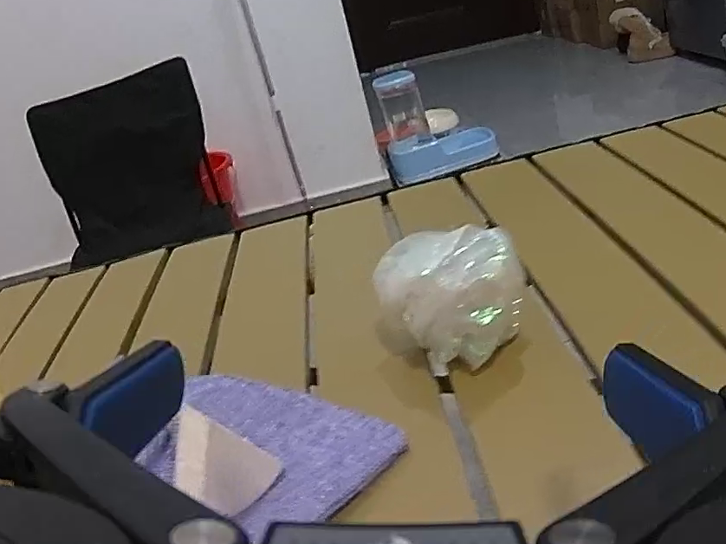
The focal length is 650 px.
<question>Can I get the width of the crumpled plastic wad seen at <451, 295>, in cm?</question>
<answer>6 cm</answer>
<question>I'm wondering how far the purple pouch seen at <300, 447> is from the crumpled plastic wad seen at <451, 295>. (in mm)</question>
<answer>87 mm</answer>
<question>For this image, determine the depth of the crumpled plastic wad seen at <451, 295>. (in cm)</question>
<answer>26 cm</answer>
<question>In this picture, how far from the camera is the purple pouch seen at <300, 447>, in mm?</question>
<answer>243 mm</answer>
